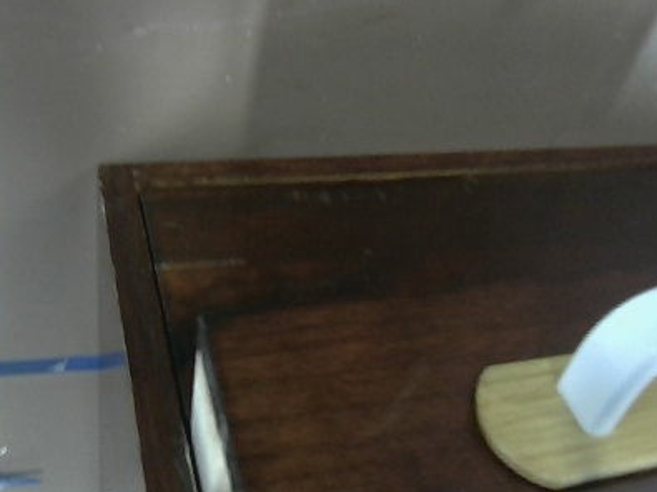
1. Is it more than 690 millimeters from the camera to the surface at <556, 102>?
1) No 2) Yes
1
2. Estimate how far from the lens the surface at <218, 19> is.
1) 152 millimeters 2) 249 millimeters
2
3. I'm wondering how far the surface at <39, 354> is from the surface at <218, 19>.
1) 372 millimeters 2) 172 millimeters
2
4. Which is farther away in this picture, the surface at <210, 108> or the surface at <315, 482>?
1) the surface at <315, 482> 2) the surface at <210, 108>
2
5. I'd like the distance from the camera to the surface at <39, 354>.
1) 332 millimeters 2) 153 millimeters
1
6. How far back from the lens is the surface at <503, 118>?
1) 317 millimeters 2) 200 millimeters
1
7. Depth to the surface at <220, 408>, please.
1) 383 millimeters 2) 92 millimeters 3) 45 millimeters 4) 187 millimeters
4
8. Estimate, in the real 3D scene, the distance from the surface at <315, 482> to the surface at <220, 408>.
1) 14 millimeters 2) 29 millimeters
2
